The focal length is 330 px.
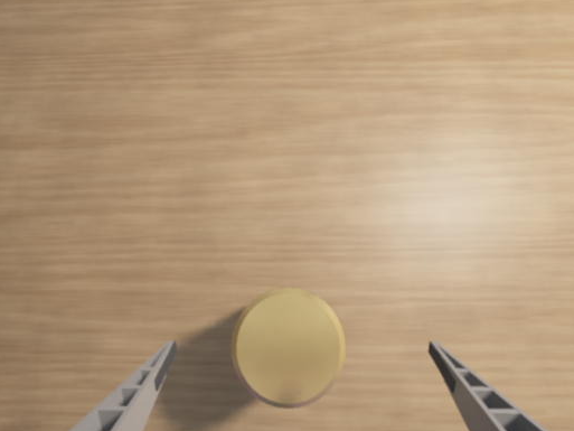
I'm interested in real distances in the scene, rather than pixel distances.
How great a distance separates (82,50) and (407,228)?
42.2 cm

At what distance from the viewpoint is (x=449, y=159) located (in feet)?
1.162

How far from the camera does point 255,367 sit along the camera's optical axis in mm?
207

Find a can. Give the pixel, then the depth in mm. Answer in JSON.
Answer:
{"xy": [288, 347], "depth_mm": 209}

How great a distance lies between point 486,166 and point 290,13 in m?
0.283

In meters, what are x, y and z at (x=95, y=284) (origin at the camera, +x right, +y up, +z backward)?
(-0.191, -0.070, -0.327)

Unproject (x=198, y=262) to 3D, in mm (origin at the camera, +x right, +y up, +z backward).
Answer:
(-89, -48, -331)

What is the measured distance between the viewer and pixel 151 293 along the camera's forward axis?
0.325 metres

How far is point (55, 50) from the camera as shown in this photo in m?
0.388

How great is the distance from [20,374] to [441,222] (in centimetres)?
43.5

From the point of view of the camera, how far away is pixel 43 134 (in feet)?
1.195

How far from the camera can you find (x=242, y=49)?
0.387 metres

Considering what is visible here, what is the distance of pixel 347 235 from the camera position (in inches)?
13.25

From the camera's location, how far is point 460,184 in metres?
0.348

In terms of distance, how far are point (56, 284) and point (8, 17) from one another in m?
0.336
